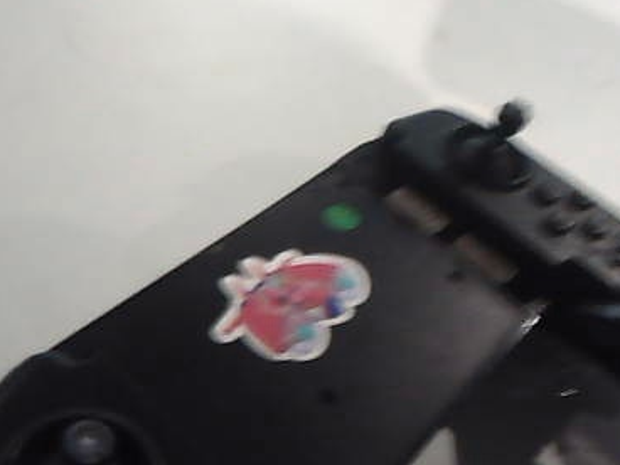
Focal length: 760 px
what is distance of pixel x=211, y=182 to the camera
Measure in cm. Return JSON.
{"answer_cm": 27.0}
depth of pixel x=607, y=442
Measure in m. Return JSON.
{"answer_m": 0.261}
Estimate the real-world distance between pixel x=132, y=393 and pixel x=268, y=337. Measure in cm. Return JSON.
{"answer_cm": 4.4}
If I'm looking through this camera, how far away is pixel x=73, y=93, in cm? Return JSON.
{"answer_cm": 27.3}
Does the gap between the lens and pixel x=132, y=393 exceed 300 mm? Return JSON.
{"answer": false}
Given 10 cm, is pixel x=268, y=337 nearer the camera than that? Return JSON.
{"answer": false}
